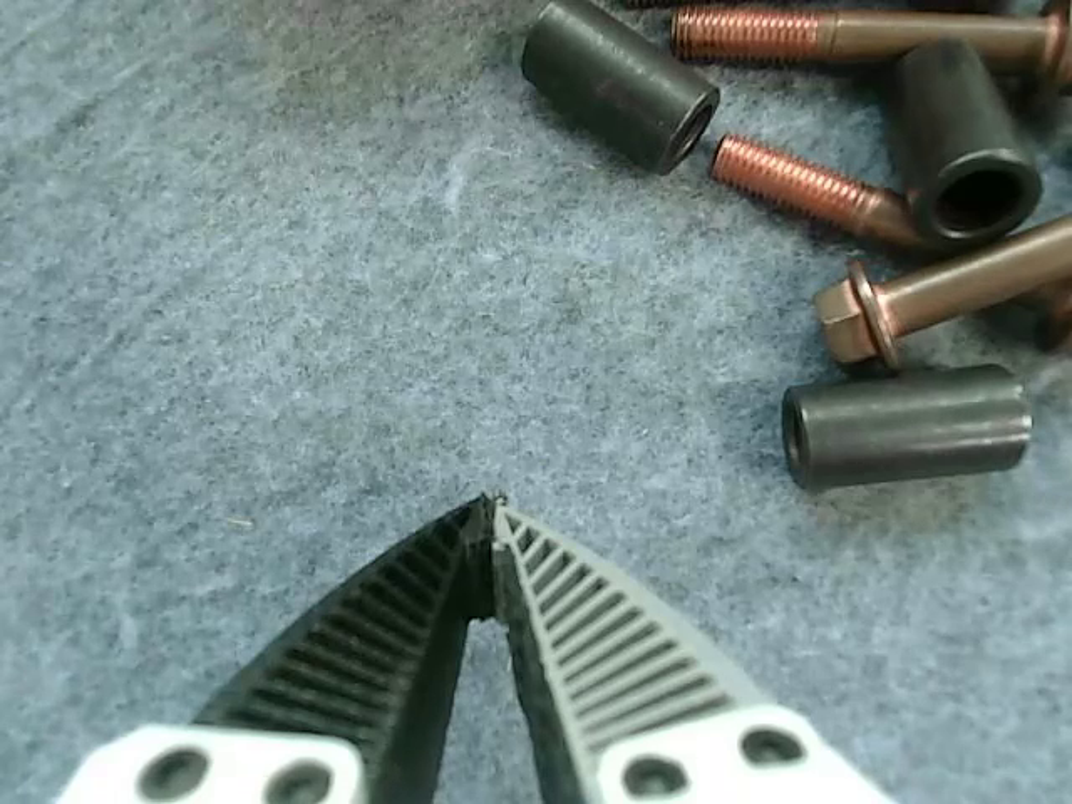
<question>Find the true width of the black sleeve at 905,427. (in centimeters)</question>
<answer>1.7cm.</answer>
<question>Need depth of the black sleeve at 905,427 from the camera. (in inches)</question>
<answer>4.7in.</answer>
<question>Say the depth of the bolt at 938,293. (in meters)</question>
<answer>0.122m.</answer>
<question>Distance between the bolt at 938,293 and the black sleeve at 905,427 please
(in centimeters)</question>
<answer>2.3cm.</answer>
